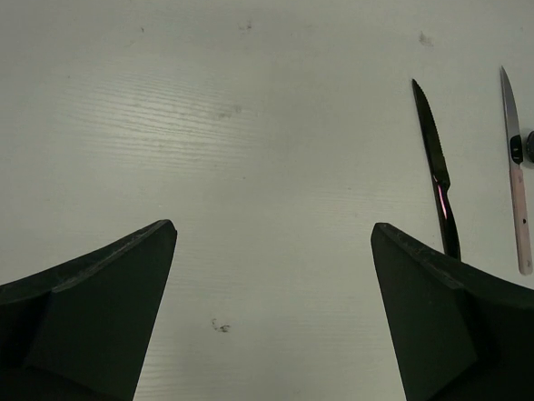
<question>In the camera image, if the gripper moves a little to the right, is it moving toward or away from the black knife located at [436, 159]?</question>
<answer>Toward</answer>
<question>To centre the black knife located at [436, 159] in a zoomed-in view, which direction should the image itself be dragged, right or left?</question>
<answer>Left</answer>
